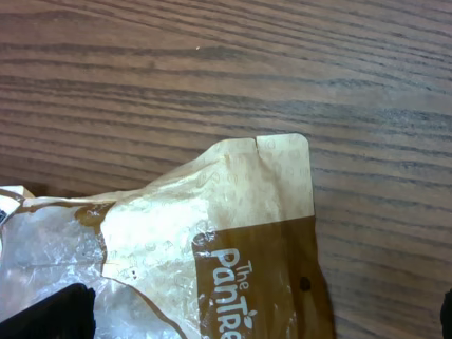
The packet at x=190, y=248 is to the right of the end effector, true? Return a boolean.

False

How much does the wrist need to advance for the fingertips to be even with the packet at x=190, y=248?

5.9 cm.

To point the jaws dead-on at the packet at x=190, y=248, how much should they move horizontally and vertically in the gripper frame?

4.1 cm left; 2.5 cm down.

